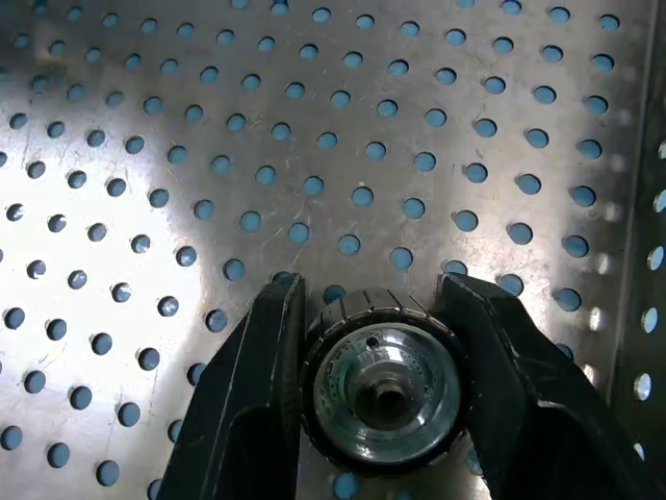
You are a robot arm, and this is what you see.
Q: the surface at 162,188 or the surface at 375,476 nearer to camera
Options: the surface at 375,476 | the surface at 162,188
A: the surface at 375,476
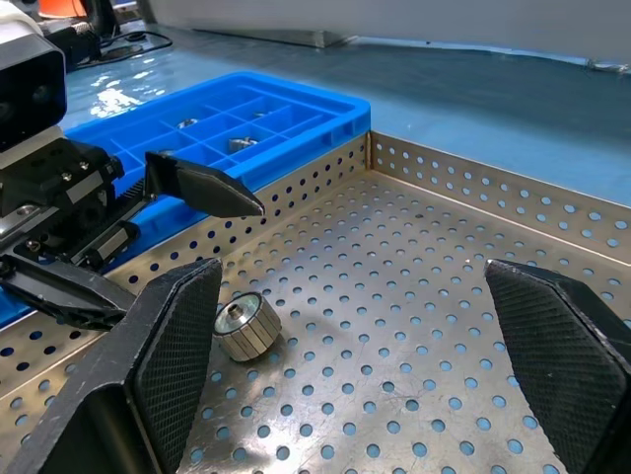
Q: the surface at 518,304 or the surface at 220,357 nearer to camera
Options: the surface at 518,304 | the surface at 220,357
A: the surface at 518,304
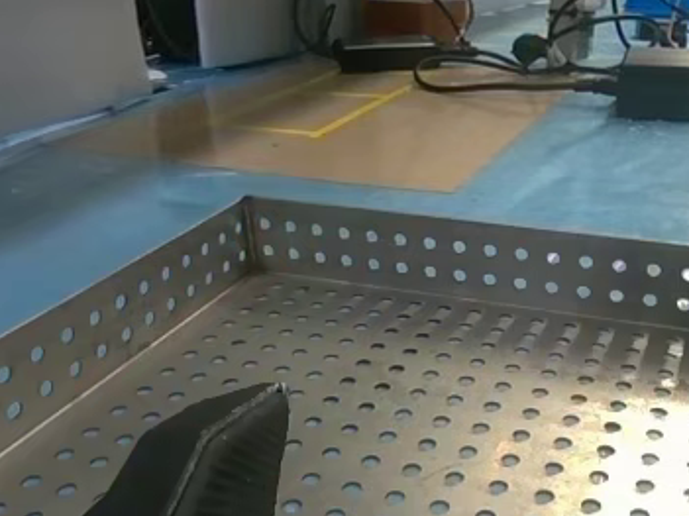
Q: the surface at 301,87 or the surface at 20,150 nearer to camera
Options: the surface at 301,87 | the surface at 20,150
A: the surface at 20,150
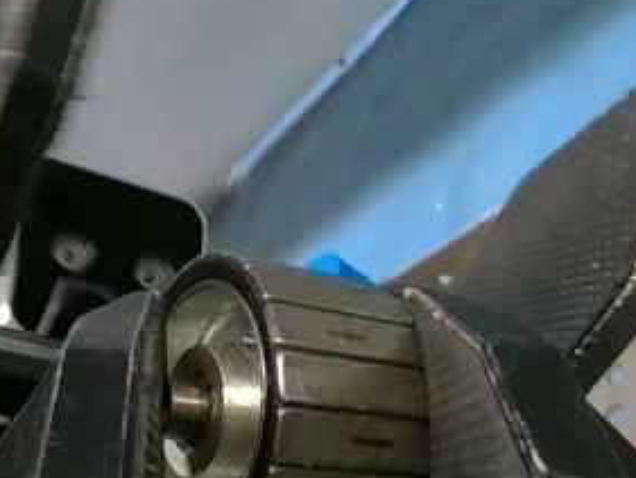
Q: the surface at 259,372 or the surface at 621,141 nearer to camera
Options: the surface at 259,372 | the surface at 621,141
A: the surface at 259,372
